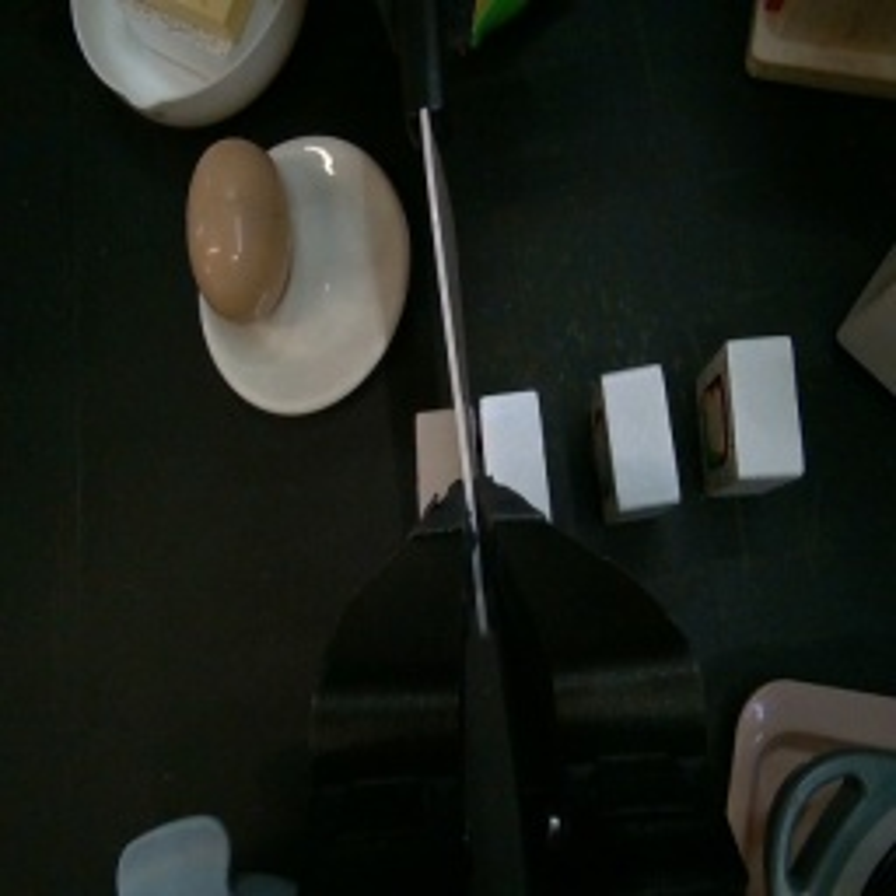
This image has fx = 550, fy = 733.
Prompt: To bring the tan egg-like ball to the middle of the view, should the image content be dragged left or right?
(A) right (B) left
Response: A

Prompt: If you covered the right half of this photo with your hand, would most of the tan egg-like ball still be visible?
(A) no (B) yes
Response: B

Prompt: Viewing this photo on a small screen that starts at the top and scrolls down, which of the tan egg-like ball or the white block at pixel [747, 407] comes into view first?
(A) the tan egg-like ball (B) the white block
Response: A

